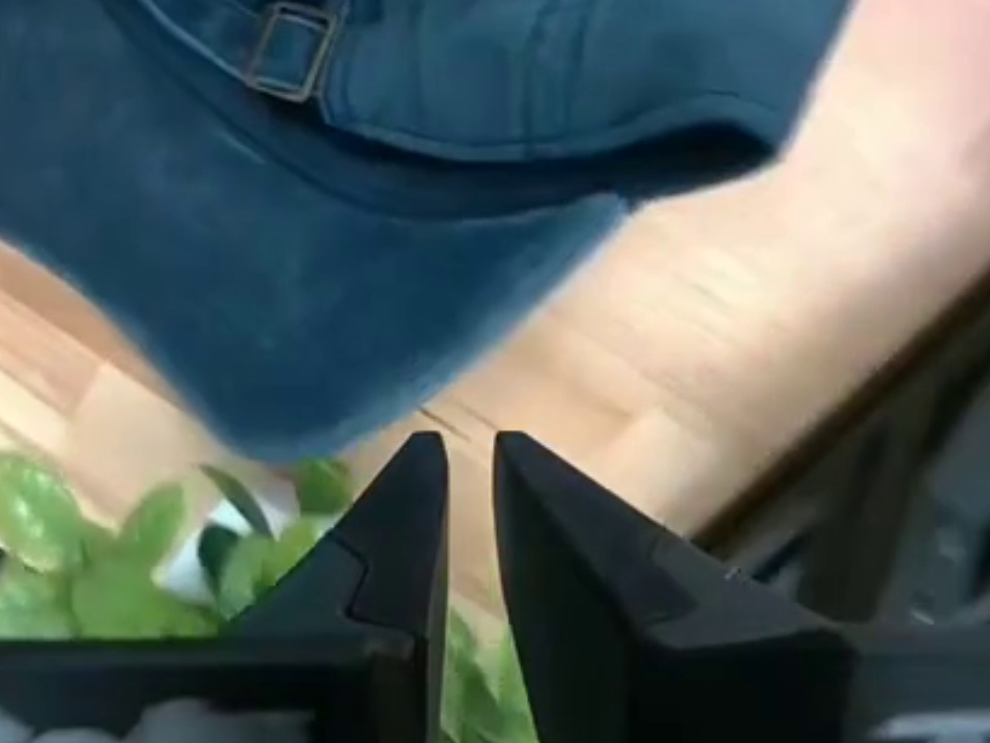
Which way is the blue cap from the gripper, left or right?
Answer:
left
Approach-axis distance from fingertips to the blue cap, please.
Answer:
approx. 9.1cm
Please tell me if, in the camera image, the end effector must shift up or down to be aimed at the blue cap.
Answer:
up
